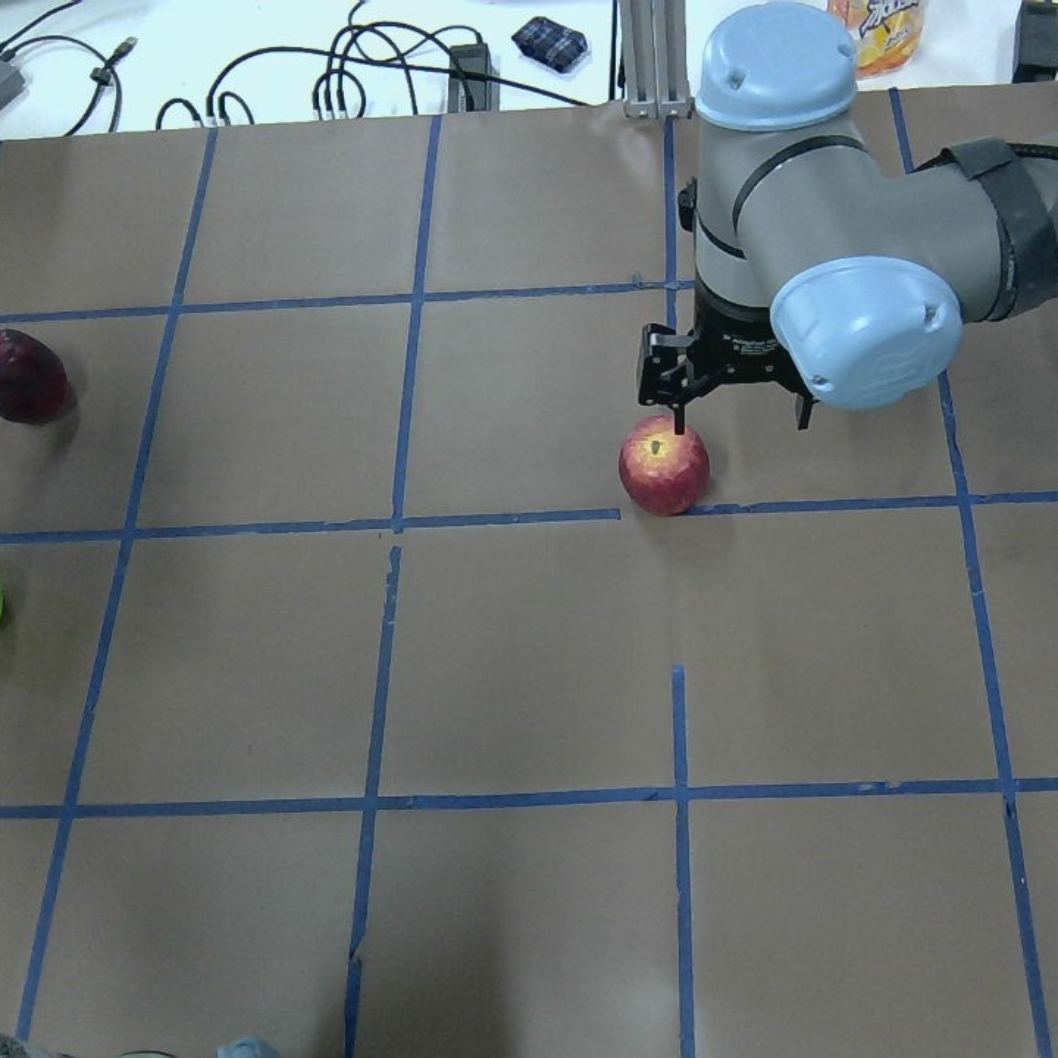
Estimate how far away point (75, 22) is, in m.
1.300
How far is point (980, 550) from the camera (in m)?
0.855
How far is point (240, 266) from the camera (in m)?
1.029
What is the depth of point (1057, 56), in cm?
115.2
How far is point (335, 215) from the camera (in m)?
1.042
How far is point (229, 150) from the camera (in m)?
1.087
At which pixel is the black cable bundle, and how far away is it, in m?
(468, 63), 1.186 m
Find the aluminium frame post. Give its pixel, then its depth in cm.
(654, 33), 97.6 cm
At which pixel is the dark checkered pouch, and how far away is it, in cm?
(557, 47), 121.0 cm
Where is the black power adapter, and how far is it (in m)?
(1038, 25), 1.175 m
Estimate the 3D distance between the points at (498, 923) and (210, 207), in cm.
76.6
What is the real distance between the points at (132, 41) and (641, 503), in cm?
96.3
